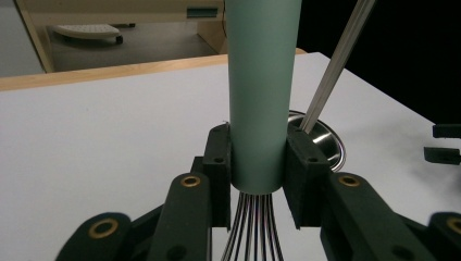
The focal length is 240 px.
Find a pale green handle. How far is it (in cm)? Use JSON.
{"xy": [263, 20], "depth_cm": 7.1}
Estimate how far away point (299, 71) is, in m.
0.56
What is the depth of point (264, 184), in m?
0.09
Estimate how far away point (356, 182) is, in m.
0.07
